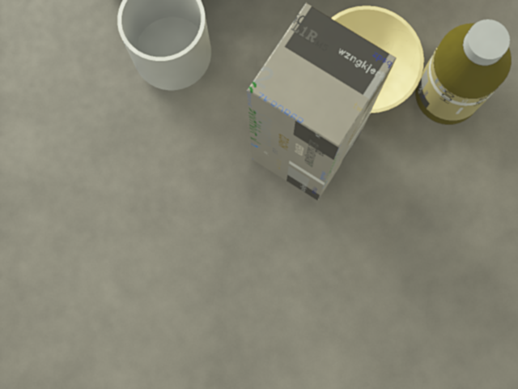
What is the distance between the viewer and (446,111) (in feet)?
2.154

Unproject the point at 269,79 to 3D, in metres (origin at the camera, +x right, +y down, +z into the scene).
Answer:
(0.006, -0.072, 0.494)

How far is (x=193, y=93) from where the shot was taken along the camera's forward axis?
698 mm

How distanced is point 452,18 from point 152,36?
26.8 centimetres

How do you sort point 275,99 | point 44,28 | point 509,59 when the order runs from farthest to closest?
point 44,28 > point 509,59 > point 275,99

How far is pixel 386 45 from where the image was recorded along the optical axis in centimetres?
69.8

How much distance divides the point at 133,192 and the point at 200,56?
0.130 m

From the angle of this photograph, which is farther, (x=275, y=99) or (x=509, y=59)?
(x=509, y=59)

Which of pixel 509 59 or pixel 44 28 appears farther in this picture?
pixel 44 28

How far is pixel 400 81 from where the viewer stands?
27.09 inches

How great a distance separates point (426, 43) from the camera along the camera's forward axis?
705mm

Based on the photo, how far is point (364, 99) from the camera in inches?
19.33

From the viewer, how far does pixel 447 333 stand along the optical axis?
2.167 ft

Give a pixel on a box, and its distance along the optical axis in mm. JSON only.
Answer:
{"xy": [314, 100], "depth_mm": 491}

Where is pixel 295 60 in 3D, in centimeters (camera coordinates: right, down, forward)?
(2.3, -8.4, 49.6)

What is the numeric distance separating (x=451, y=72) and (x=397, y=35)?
104 mm

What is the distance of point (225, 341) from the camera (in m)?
0.661

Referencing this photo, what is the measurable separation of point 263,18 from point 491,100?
0.705 ft
